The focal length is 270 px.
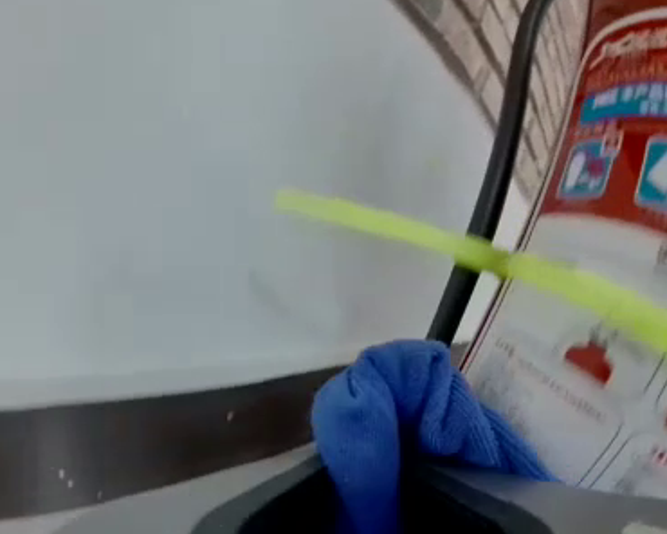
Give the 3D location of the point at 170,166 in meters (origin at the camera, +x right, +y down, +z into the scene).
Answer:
(-0.076, -0.049, 0.119)

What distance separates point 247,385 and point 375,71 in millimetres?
242

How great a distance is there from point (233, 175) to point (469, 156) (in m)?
0.282

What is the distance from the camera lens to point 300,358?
0.185m

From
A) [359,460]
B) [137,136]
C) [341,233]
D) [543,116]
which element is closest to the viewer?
[359,460]

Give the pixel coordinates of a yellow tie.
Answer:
(561, 285)

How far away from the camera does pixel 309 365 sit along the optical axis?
0.192m

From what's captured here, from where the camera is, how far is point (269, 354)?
0.551 feet

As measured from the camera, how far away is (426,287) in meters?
0.280

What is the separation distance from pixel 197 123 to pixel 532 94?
21.25 inches

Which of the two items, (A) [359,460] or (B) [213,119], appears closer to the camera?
(A) [359,460]

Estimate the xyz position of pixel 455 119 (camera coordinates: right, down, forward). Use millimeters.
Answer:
(128, -165, 272)

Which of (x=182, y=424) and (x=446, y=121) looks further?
(x=446, y=121)

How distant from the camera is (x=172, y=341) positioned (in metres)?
0.127

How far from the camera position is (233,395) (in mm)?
153

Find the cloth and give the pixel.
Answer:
[390, 421]

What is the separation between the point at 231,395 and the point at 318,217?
0.411ft

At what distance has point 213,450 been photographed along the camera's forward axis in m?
0.151

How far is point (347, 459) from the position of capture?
0.243 ft
